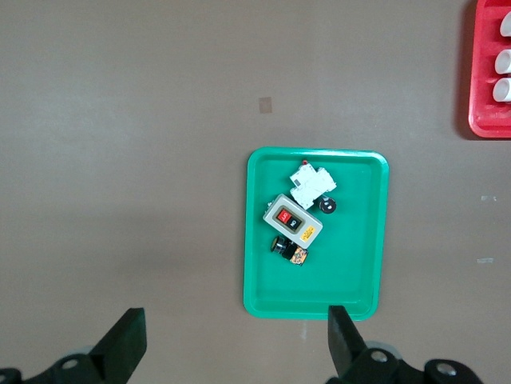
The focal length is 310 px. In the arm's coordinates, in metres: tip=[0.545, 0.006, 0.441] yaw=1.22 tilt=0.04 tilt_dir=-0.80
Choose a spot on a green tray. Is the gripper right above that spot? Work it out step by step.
Green tray: pixel (259, 231)
Where the gripper would land: (257, 199)
Error right in the image ≈ 0.004 m
Error up in the image ≈ -0.063 m
Image right, in the arm's axes = (cos(yaw), sin(yaw)) = (cos(1.22), sin(1.22)) = (0.344, 0.939)
Image up, in the arm's axes = (-sin(yaw), cos(yaw)) = (-0.939, 0.344)
Move = error right × image right + error up × image up = 0.004 × (0.344, 0.939) + (-0.063) × (-0.939, 0.344) = (0.061, -0.018) m
New position = tip + move = (0.545, 0.006) + (0.061, -0.018) = (0.606, -0.012) m
Length of the move = √(0.061² + (-0.018)²) = 0.064 m
Lined up (within 0.02 m)? 0.064 ≥ 0.02, so no
